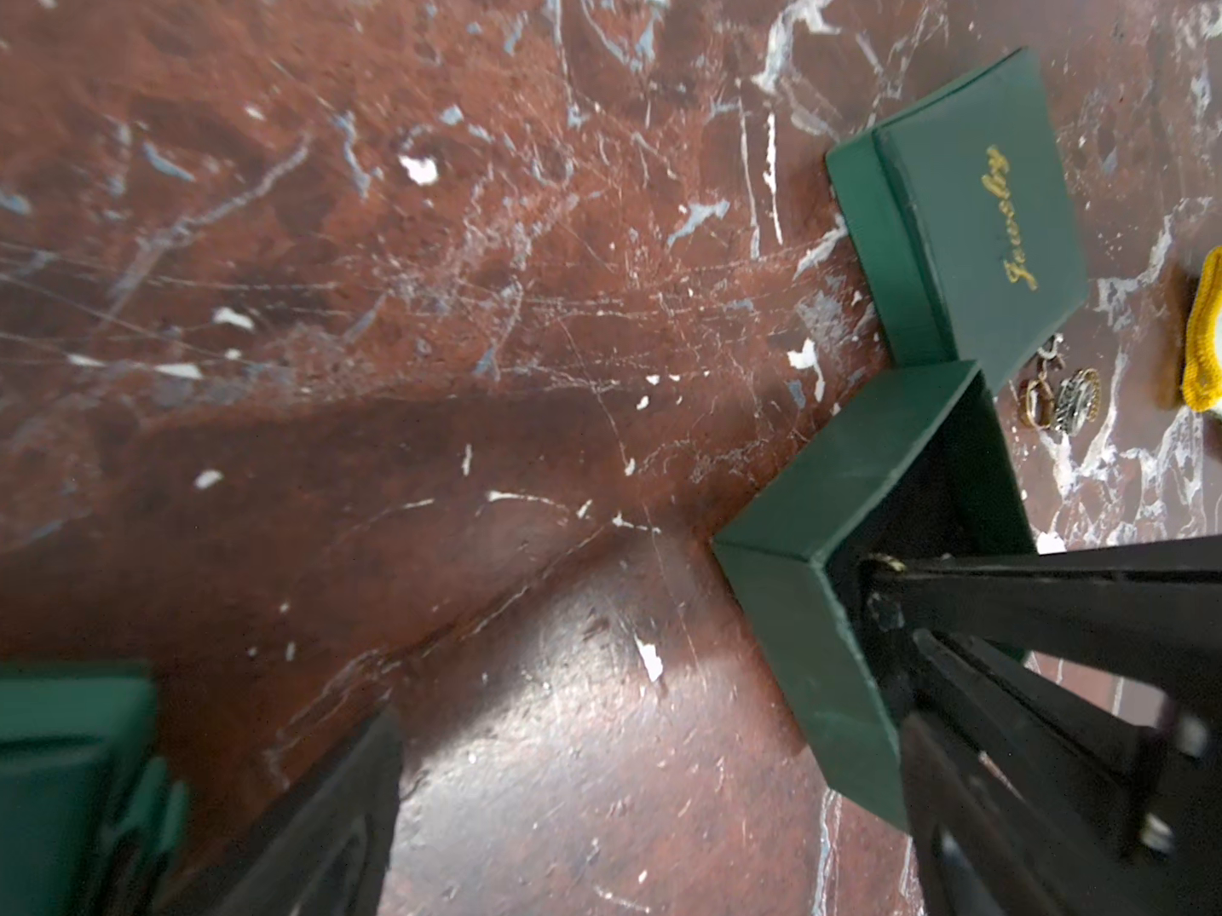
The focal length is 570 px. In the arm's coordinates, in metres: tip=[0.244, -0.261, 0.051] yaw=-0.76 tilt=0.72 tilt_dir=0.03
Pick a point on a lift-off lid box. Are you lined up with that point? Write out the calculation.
Lift-off lid box: pixel (832, 530)
Where the gripper would land if lowered vertically: (561, 664)
Error right in the image ≈ 0.044 m
Error up in the image ≈ 0.029 m
Image right, in the arm's axes = (cos(yaw), sin(yaw)) = (cos(-0.76), sin(-0.76)) = (0.725, -0.689)
Image up, in the arm's axes = (-sin(yaw), cos(yaw)) = (0.689, 0.725)
Move = error right × image right + error up × image up = 0.044 × (0.725, -0.689) + 0.029 × (0.689, 0.725) = (0.052, -0.009) m
Target = tip + move = (0.244, -0.261) + (0.052, -0.009) = (0.296, -0.270) m
Distance to move = √(0.052² + (-0.009)²) = 0.053 m
Lined up (within 0.02 m)? 0.053 ≥ 0.02, so no
